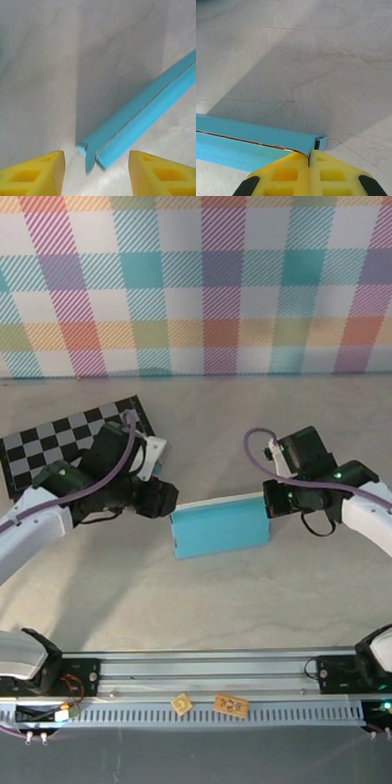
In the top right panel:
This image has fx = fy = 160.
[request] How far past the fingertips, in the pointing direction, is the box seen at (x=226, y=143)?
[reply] Looks like 0.019m.
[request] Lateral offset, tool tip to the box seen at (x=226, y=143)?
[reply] About 0.057m left.
